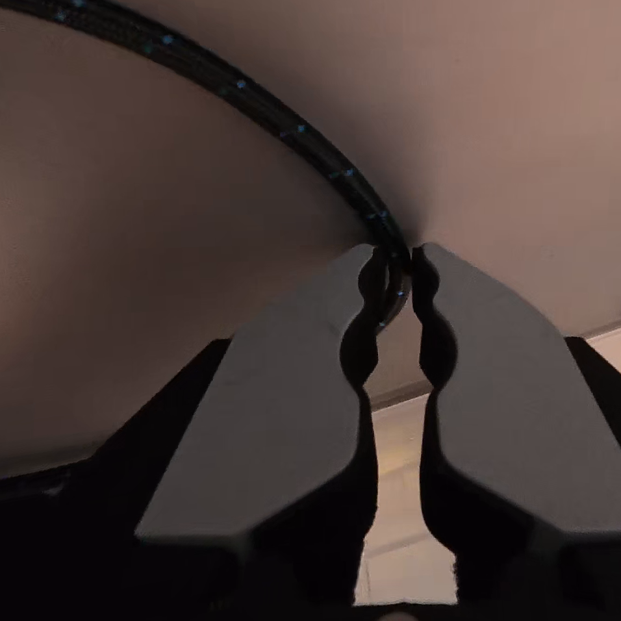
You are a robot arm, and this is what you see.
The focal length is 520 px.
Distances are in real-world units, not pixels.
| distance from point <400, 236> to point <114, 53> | 0.07 meters |
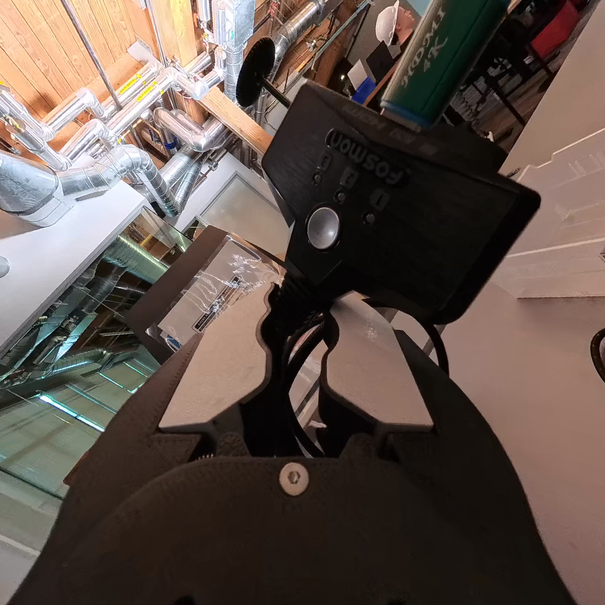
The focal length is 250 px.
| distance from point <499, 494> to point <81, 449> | 5.46 meters |
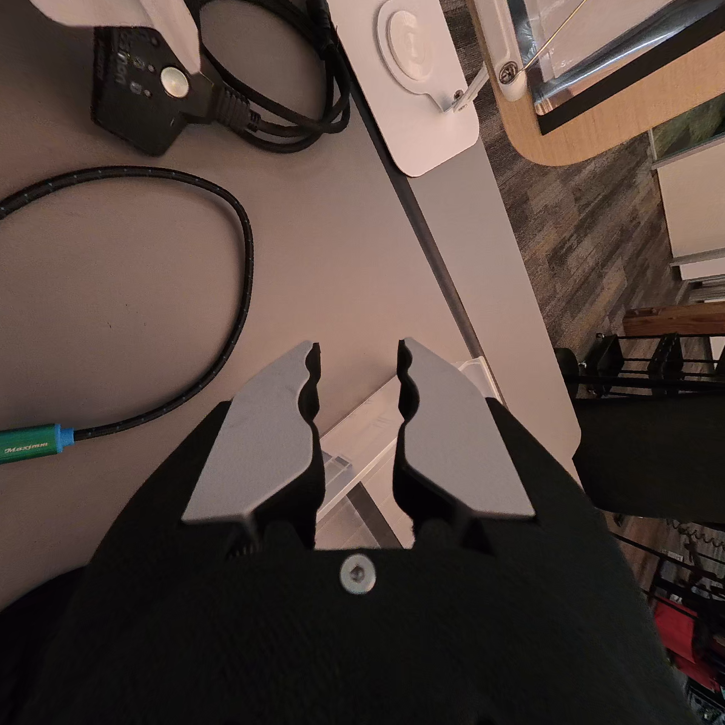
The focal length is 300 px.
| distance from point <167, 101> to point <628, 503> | 1.17 meters |
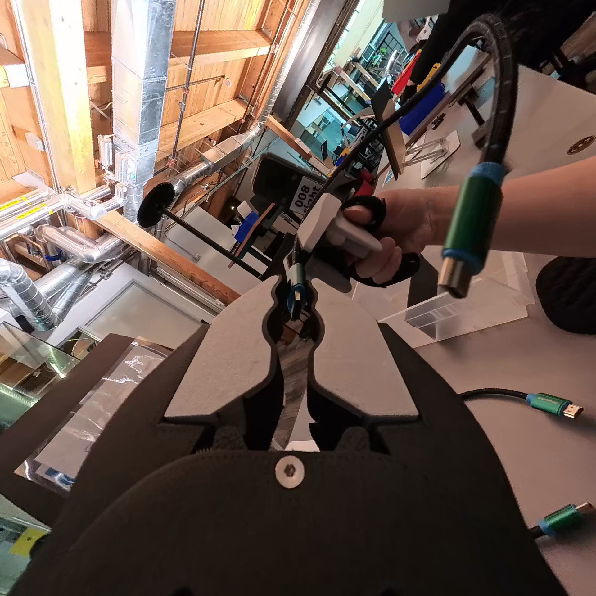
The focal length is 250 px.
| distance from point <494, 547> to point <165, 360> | 0.09 meters |
